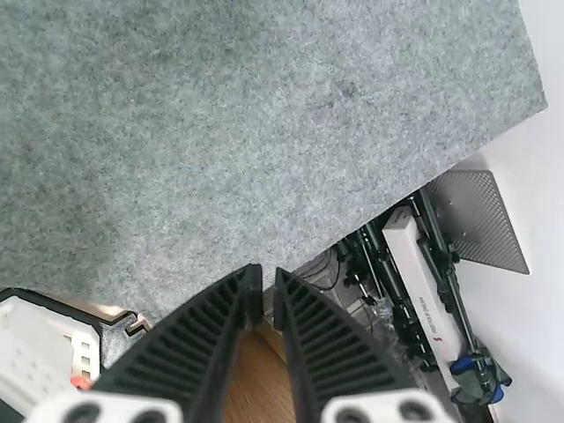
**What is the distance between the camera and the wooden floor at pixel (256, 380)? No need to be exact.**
about 40 centimetres

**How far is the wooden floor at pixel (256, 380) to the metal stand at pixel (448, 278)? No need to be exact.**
about 83 centimetres

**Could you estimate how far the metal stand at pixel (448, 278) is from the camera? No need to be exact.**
about 108 centimetres

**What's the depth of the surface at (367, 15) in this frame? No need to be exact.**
about 30 centimetres

